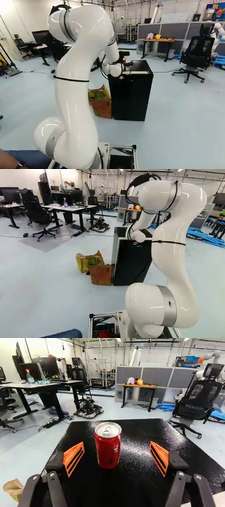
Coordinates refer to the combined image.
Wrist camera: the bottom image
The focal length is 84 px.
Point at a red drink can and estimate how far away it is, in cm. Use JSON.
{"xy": [108, 450], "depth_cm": 17.5}
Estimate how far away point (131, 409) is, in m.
2.698
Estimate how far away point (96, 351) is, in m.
6.096
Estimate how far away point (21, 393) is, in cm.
189.3
